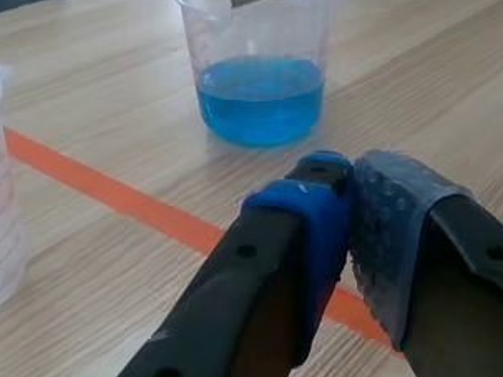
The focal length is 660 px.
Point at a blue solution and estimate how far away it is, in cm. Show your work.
Pixel: (259, 100)
Opposite edges: (200, 100), (321, 100)
Size in the image = 321 − 200 = 121 px
Real size ≈ 7.2 cm
Distance from the camera = focal length × real size ÷ size in the image = 660 × 7.2 ÷ 121 = 39.3 cm
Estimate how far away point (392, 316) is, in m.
0.116
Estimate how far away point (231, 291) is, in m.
0.083
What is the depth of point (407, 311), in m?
0.112
